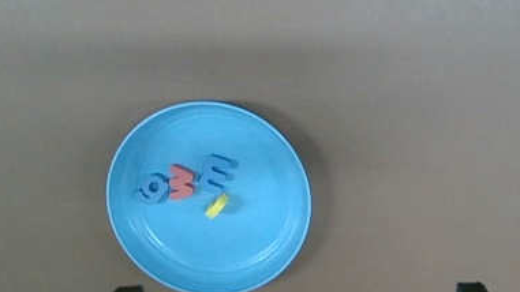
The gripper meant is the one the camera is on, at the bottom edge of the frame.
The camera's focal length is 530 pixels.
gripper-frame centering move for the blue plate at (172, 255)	15.3 centimetres to the left, 14.1 centimetres down
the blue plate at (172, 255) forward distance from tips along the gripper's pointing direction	35.8 centimetres
